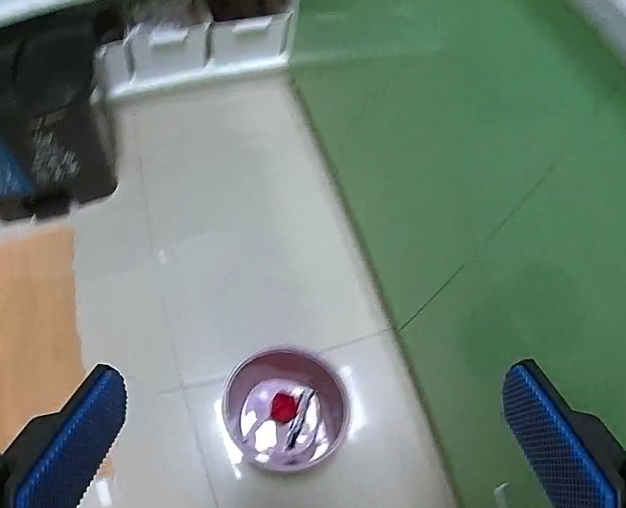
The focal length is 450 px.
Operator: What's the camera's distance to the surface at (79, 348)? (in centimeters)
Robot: Approximately 88.4 centimeters.
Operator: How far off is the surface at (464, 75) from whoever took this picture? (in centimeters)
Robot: Approximately 51.2 centimeters.
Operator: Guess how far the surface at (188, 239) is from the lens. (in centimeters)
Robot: Approximately 103.2 centimeters.
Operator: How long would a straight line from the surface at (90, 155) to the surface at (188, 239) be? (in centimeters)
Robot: Approximately 30.2 centimeters.
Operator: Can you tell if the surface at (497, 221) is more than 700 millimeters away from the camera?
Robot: No.
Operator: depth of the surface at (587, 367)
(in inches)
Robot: Approximately 16.5 inches.
